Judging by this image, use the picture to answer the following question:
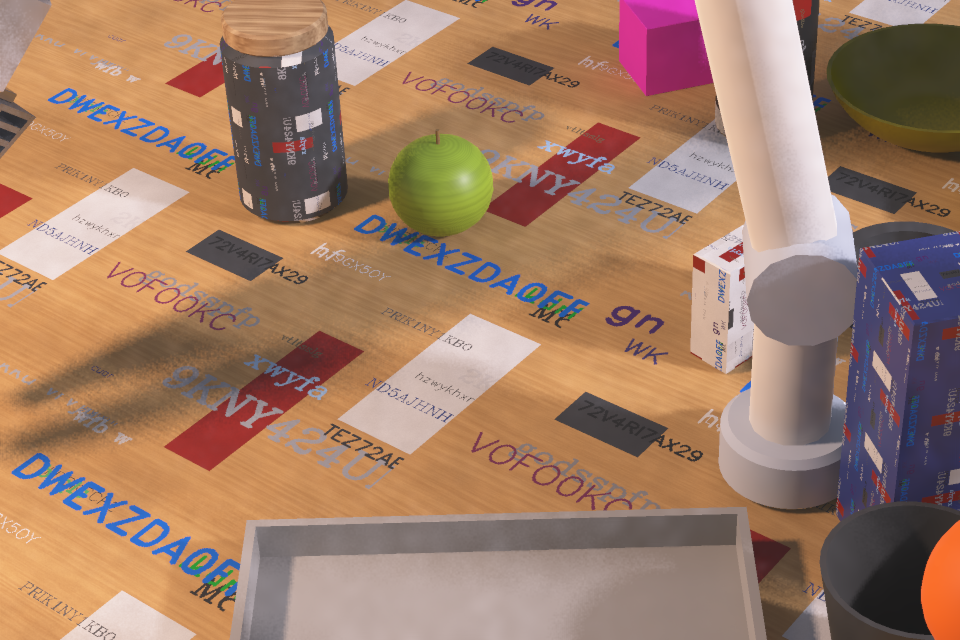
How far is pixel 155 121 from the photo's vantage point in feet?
4.670

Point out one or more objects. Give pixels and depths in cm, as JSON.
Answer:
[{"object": "jar", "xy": [284, 108], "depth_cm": 125.3}]

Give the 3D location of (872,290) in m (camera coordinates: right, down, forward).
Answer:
(0.188, -0.014, 0.956)

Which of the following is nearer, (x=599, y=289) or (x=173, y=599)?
(x=173, y=599)

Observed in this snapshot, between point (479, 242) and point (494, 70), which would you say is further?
point (494, 70)

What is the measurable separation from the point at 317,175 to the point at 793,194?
16.32 inches

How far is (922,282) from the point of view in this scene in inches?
36.91

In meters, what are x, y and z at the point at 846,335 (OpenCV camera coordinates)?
(0.219, 0.009, 1.192)

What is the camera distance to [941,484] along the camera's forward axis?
977 millimetres

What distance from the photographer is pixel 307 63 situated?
4.071 feet

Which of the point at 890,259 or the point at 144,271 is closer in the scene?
the point at 890,259

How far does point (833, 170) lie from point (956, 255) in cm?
39.0

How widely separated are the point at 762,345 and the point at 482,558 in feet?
0.602

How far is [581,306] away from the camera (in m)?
1.225

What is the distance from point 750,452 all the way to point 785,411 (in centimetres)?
3.0

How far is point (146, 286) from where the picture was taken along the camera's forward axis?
49.63 inches

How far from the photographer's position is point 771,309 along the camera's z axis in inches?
39.20

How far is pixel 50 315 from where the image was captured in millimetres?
1240
